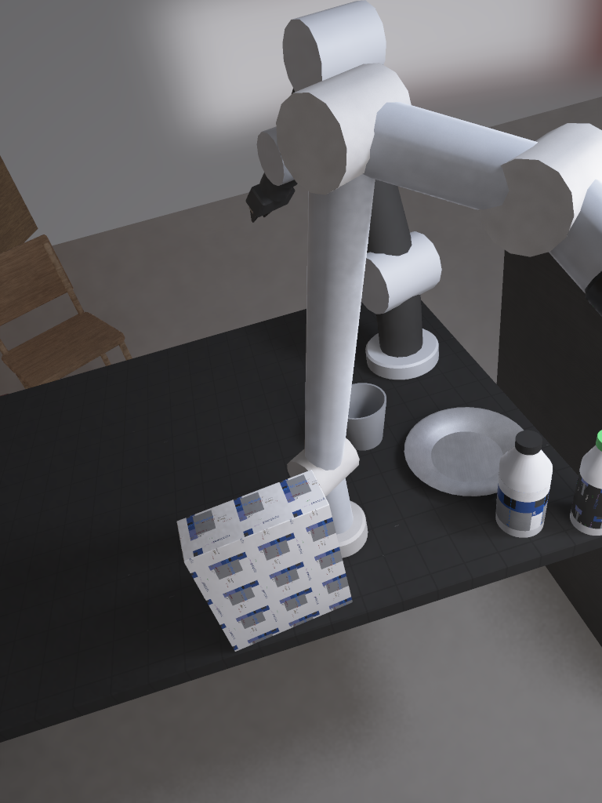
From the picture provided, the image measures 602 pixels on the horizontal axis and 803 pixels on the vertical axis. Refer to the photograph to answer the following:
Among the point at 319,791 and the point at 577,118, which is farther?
the point at 577,118

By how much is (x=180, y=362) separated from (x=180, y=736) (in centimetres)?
104.3

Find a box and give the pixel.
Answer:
(266, 559)

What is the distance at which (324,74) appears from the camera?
0.773 metres

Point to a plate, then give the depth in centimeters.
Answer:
(460, 449), 85.5 centimeters

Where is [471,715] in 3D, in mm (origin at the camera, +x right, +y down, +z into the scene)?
(440, 810, 1376)

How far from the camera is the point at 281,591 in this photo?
2.070ft

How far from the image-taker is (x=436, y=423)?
895 millimetres

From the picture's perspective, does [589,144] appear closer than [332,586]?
Yes

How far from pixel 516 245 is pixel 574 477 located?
21.16 inches

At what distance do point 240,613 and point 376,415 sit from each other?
1.198 ft

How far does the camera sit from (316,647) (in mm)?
1586

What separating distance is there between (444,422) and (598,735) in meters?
0.995

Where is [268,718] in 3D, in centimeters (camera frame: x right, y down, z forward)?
(-8.9, 86.8, 146.1)

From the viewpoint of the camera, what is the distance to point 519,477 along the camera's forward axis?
25.79 inches

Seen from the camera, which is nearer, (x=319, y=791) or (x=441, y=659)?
(x=319, y=791)

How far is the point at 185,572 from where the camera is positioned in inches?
30.71

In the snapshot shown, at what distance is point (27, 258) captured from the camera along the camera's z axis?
2306 mm

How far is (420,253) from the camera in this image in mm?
908
